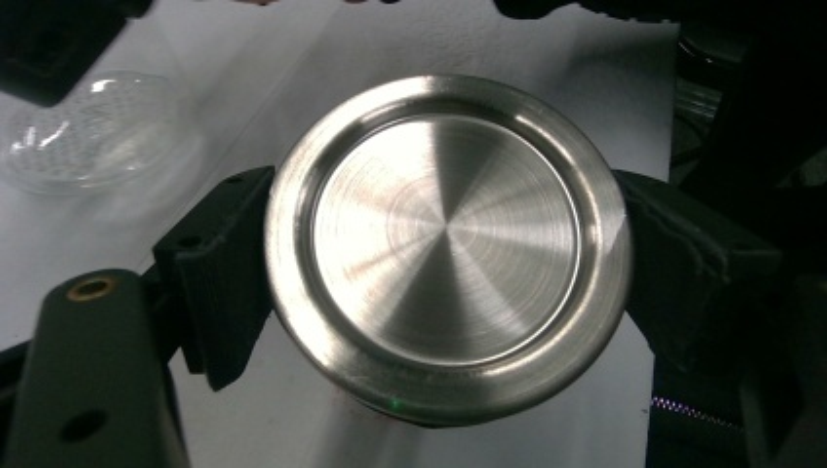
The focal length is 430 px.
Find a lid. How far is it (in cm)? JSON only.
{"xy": [445, 236], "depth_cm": 8.4}
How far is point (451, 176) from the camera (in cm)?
8.8
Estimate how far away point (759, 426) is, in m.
0.066
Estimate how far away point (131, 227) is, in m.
0.174
